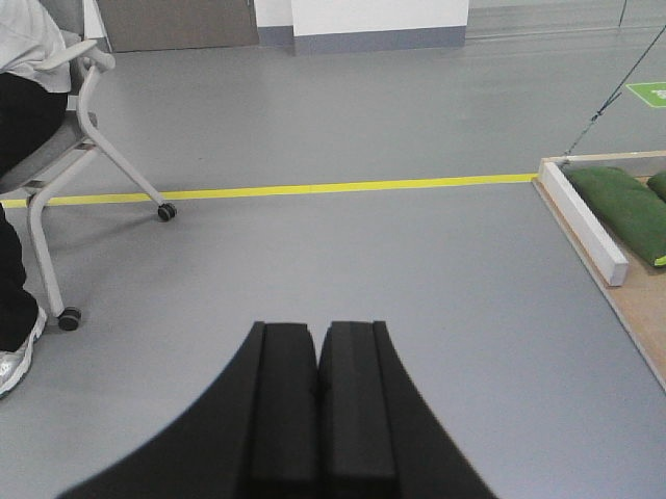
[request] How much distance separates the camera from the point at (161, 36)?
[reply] About 321.4 centimeters.
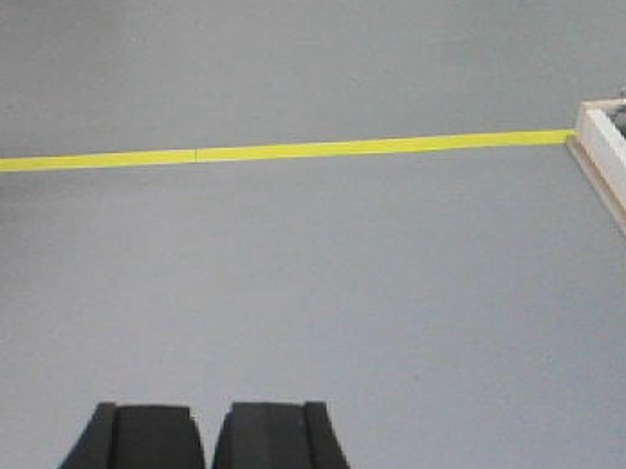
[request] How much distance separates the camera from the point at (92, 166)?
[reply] About 185.5 centimeters.
